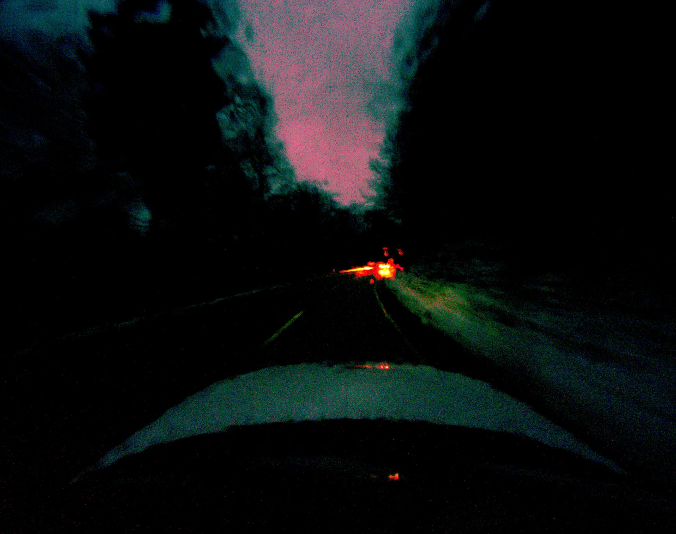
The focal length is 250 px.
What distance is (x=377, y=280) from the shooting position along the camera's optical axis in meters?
24.7

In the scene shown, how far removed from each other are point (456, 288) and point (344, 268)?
44038mm

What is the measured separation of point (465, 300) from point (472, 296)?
0.78ft

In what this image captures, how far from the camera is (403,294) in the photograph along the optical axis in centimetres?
1292

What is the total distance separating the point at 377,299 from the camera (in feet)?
37.1

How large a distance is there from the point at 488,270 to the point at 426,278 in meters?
5.22

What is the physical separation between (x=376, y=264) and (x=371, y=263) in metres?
10.6

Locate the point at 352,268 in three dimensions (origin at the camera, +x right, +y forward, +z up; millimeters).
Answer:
(2272, 59001, -622)

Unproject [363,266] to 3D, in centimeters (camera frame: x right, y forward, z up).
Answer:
(540, 6415, -27)

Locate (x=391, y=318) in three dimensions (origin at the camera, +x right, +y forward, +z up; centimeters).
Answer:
(140, 733, -151)

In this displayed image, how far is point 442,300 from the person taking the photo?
357 inches

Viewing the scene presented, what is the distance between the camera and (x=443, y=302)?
8.95 m

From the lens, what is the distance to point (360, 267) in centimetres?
6100

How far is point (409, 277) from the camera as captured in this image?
18.0 m

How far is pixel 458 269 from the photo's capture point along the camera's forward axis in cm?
967

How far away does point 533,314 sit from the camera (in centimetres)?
545

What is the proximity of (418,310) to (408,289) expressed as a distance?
7491mm
